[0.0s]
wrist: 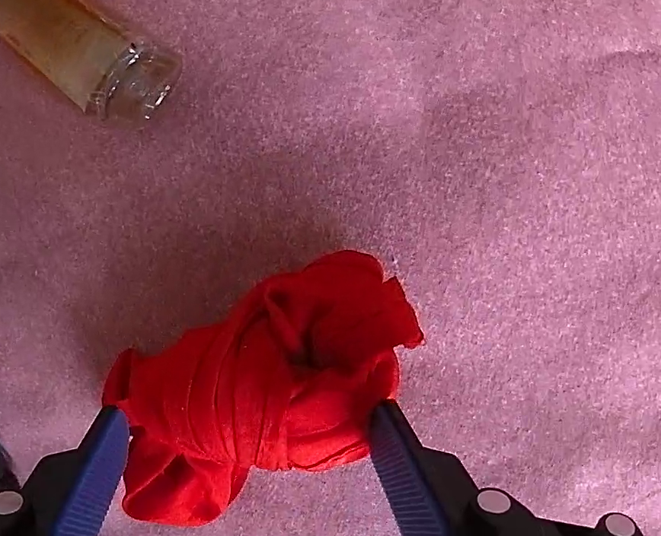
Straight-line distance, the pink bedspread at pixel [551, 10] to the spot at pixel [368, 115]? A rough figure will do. Approx. 66 mm
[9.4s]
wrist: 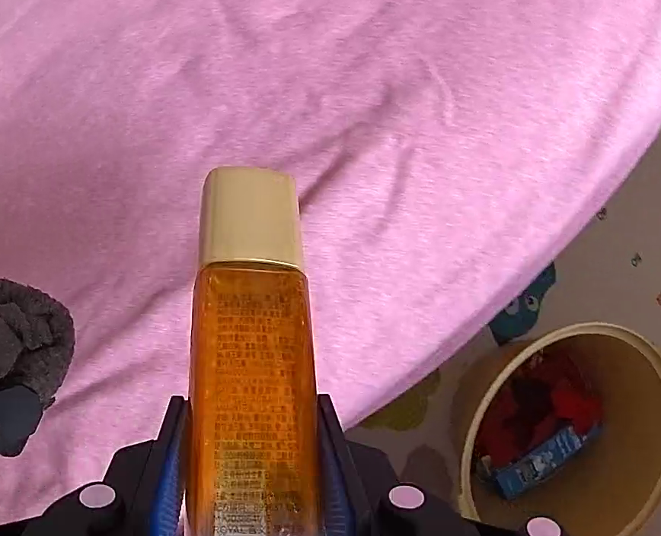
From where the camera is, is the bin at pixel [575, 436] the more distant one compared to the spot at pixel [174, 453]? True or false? True
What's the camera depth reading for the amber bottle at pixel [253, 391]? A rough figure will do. Approx. 102 mm
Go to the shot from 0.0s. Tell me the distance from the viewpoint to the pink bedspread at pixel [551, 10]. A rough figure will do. Approx. 110 mm
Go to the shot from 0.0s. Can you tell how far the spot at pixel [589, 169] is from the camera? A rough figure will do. Approx. 113 mm
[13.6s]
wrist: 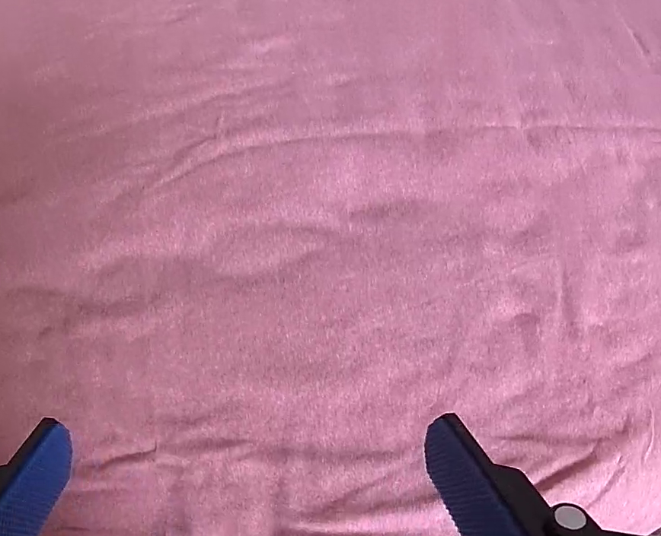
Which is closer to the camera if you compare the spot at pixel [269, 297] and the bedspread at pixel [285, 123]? The spot at pixel [269, 297]
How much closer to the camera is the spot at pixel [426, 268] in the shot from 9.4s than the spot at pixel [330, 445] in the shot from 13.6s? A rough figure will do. 72 mm
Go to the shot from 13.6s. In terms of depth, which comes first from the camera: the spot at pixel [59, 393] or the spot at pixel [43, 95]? The spot at pixel [59, 393]
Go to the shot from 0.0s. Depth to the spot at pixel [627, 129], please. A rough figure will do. Approx. 110 mm
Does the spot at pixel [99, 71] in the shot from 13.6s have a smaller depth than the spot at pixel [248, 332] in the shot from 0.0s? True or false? False
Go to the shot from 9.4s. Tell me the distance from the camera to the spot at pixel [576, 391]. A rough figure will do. Approx. 598 mm
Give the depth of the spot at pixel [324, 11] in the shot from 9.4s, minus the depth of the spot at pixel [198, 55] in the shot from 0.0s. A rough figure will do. 116 mm
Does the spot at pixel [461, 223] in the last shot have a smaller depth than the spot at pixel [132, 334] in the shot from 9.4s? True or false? False
